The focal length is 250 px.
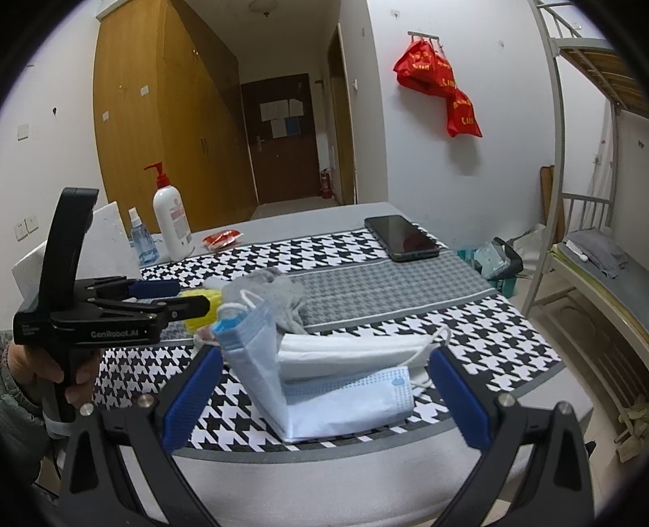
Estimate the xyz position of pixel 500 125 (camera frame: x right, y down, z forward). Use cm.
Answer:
(114.3, -98.4, 108.6)

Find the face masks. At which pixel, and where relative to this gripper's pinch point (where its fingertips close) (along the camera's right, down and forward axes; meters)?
(344, 385), offset (0.012, 0.039, 0.029)

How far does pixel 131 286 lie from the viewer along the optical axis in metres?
0.19

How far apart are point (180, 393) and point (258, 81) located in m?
4.14

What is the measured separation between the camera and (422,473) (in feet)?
0.36

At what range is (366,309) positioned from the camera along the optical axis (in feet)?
0.84

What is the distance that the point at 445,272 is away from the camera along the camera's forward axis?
296 mm

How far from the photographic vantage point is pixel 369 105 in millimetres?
1251

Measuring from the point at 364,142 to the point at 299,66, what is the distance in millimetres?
2597

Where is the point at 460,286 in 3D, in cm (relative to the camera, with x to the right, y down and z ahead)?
(16.1, 1.3, 26.7)

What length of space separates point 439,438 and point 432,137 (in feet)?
4.74

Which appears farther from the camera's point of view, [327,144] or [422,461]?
[327,144]

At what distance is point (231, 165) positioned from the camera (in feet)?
8.14

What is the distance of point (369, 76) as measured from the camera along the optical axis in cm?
109.5

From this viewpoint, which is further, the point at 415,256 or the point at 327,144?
the point at 327,144

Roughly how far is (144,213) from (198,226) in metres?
0.44

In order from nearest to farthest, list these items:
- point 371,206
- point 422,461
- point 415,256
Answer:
1. point 422,461
2. point 415,256
3. point 371,206

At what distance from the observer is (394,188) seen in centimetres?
129.4
